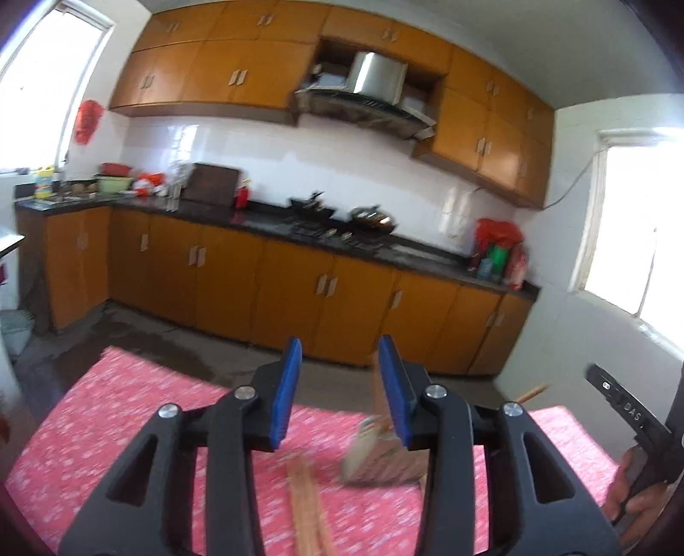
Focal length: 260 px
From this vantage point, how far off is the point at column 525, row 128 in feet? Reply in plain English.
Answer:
The range from the camera to the point at column 525, row 128 is 4.6 ft.
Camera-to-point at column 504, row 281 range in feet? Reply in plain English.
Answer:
The distance between the lens and the point at column 504, row 281 is 5.8 ft.
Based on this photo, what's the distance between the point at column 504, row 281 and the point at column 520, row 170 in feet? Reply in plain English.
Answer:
The estimated distance from the point at column 520, row 170 to the point at column 504, row 281 is 2.9 ft.
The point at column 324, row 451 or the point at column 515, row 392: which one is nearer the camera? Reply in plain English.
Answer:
For the point at column 324, row 451 versus the point at column 515, row 392, closer to the camera is the point at column 324, row 451.
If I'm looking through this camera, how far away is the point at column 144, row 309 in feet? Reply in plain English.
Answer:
The scene depth at the point at column 144, row 309 is 4.6 ft.
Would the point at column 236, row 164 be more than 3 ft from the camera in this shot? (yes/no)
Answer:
Yes.
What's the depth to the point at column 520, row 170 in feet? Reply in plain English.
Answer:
The distance from the camera to the point at column 520, row 170 is 4.9 ft.
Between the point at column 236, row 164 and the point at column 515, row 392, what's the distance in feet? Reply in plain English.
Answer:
The Euclidean distance from the point at column 236, row 164 to the point at column 515, row 392 measures 8.9 ft.
